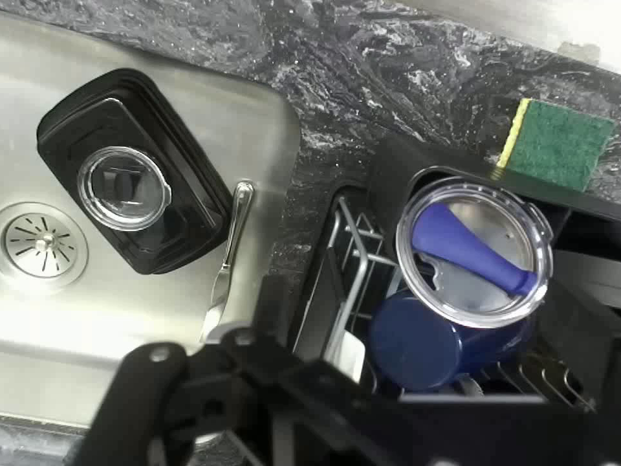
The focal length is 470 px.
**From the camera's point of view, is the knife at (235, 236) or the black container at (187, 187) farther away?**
the knife

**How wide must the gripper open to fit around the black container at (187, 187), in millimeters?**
approx. 136 millimeters

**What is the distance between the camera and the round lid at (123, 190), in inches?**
approx. 19.0 inches

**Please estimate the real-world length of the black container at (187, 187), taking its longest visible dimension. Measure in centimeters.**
approx. 21.8 centimeters

